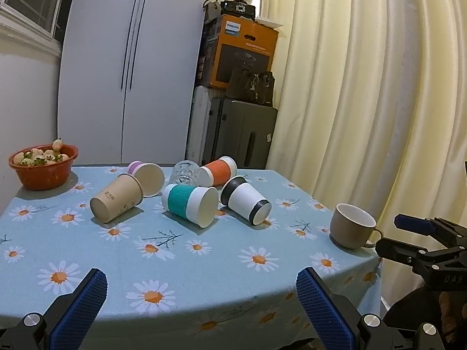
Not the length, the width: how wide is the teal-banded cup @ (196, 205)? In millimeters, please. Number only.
61
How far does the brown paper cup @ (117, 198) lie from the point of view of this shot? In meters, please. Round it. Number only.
0.40
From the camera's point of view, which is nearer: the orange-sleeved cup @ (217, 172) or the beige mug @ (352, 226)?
beige mug
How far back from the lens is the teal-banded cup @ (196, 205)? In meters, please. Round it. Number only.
0.40
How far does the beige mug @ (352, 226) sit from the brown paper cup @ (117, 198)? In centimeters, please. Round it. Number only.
44
